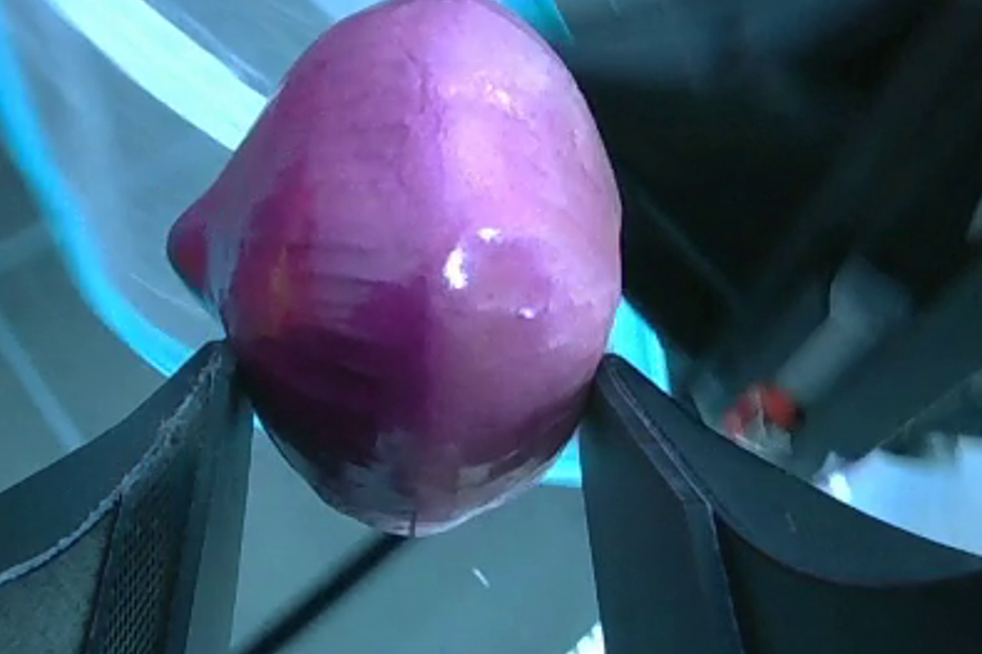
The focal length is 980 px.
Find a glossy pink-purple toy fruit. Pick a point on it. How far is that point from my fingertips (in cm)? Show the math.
Where the fingertips would meet: at (417, 374), depth ~ 14.9 cm
Glossy pink-purple toy fruit: at (413, 249), depth ~ 10.8 cm
Forward = object depth - fingertip depth = 10.8 - 14.9 = -4.1 cm
Right of the fingertips ~ 0.0 cm
Down from the fingertips ~ -1.9 cm
Total distance = sqrt(forward**2 + right**2 + down**2) = sqrt((-4.1)**2 + 0.0**2 + (-1.9)**2) = 4.5 cm
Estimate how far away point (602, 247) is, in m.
0.120
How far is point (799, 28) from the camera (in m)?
0.124
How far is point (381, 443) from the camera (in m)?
0.115
